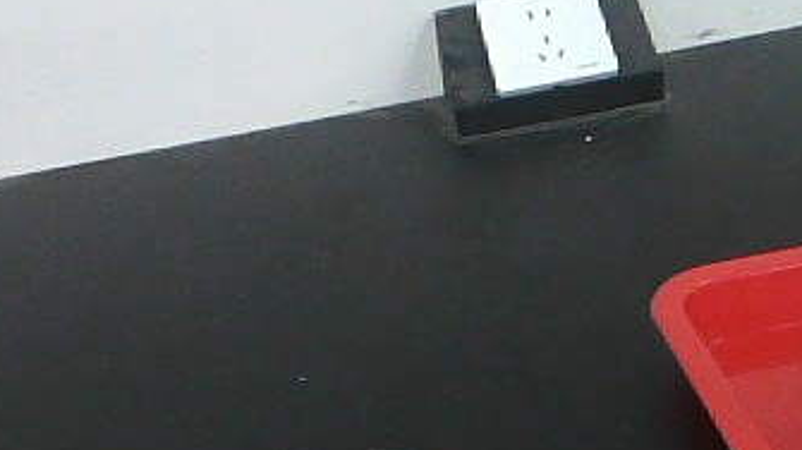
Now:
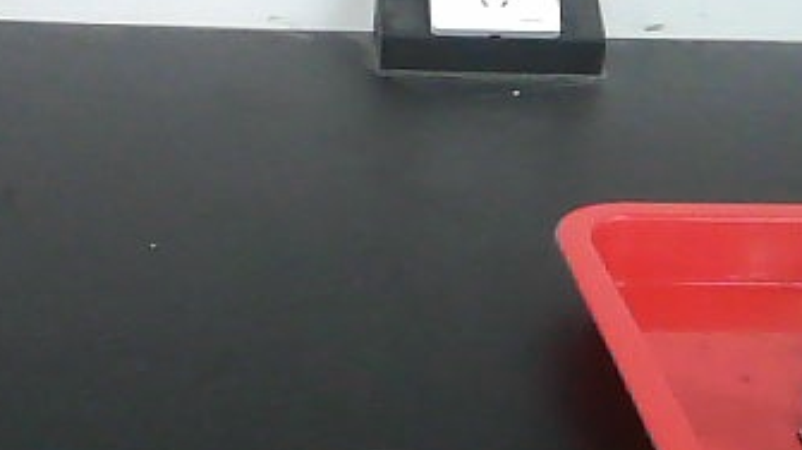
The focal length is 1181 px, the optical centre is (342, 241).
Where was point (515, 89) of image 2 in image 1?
[587, 134]
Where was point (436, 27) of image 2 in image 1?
[502, 90]
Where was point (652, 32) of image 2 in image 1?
[704, 38]
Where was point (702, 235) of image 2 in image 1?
[783, 281]
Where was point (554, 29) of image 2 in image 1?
[611, 69]
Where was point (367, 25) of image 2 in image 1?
[437, 92]
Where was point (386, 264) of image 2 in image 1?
[505, 356]
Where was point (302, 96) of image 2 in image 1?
[395, 185]
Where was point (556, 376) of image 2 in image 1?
[676, 447]
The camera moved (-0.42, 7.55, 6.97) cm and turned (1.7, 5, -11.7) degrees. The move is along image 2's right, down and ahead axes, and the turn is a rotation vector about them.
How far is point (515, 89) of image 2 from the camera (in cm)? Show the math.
Same point in image 1: (587, 134)
Lens distortion: small
Corrected for the turn = (587, 134) rotated by (-1.7, -5, 11.7) degrees = (494, 211)
Shift in y = 211 - 89 = 122 px
Pixels from centre = 211 - 241 = -30 px
Depth = (focal length * move down - pixels from centre * move ahead) / shift = (1181 * 7.55 - (-30) * 6.97) / 122 = (8916.55 - (-209.1)) / 122 = 9125.65 / 122 = 74.8 cm
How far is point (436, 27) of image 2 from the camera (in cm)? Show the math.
Same point in image 1: (502, 90)
Lens distortion: small
Corrected for the turn = (502, 90) rotated by (-1.7, -5, 11.7) degrees = (422, 151)
Shift in y = 151 - 27 = 124 px
Pixels from centre = 151 - 241 = -90 px
Depth = (focal length * move down - pixels from centre * move ahead) / shift = (1181 * 7.55 - (-90) * 6.97) / 124 = (8916.55 - (-627.3)) / 124 = 9543.85 / 124 = 77.0 cm
